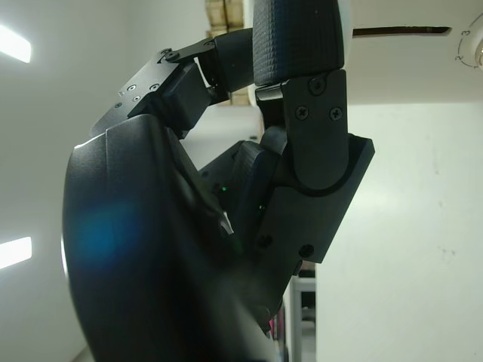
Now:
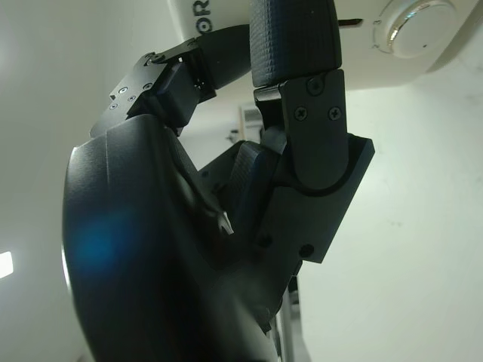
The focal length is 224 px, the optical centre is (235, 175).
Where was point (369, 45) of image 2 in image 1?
[452, 57]
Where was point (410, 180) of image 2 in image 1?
[471, 205]
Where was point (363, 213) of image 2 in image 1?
[406, 235]
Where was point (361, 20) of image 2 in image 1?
[448, 29]
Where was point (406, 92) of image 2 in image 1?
[473, 109]
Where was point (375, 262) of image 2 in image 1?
[416, 290]
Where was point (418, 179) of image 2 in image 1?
[481, 205]
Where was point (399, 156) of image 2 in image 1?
[459, 178]
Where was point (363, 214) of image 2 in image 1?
[406, 237]
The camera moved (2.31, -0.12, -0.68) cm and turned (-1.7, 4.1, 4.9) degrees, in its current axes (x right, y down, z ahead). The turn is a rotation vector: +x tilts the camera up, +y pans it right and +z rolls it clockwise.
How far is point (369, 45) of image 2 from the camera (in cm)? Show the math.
Same point in image 1: (452, 57)
Lens distortion: too large to triangulate
Depth by eye ≈ 12.2 cm
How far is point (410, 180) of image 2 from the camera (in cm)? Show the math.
Same point in image 1: (471, 205)
Lens distortion: too large to triangulate
Depth by eye ≈ 18.8 cm
